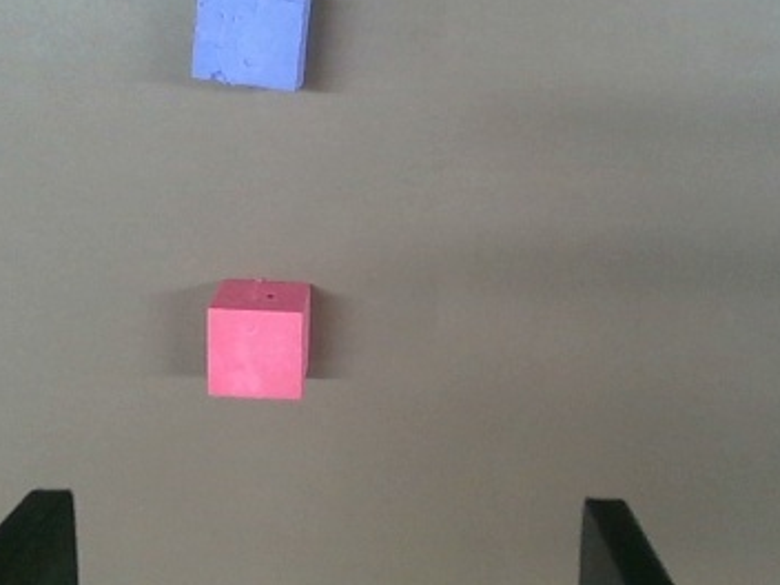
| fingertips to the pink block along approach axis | 37 centimeters |
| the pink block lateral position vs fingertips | Left by 7 centimeters |
